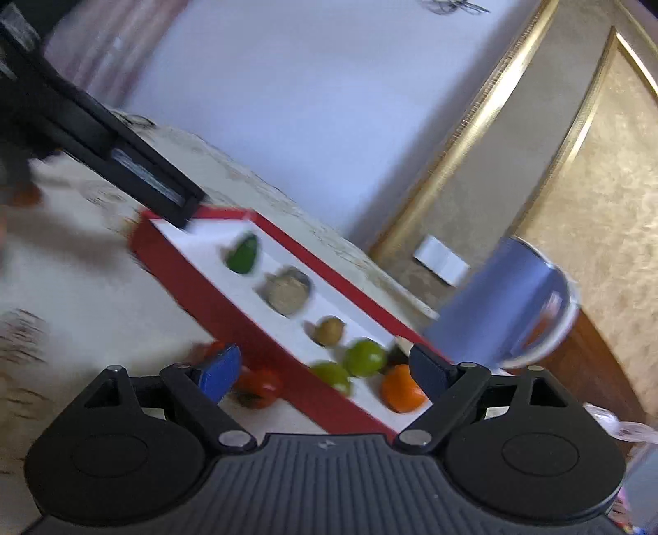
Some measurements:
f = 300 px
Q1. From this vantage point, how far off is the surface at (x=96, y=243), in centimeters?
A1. around 18.4 cm

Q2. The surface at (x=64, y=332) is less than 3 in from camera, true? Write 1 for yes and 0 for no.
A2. 0

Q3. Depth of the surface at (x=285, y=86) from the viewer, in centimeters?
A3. around 93.6 cm

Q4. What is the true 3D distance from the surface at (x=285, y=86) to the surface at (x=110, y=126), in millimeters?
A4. around 1050 mm

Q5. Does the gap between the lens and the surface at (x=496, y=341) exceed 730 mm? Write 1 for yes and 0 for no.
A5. 0

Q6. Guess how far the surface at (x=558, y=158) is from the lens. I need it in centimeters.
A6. around 80.7 cm

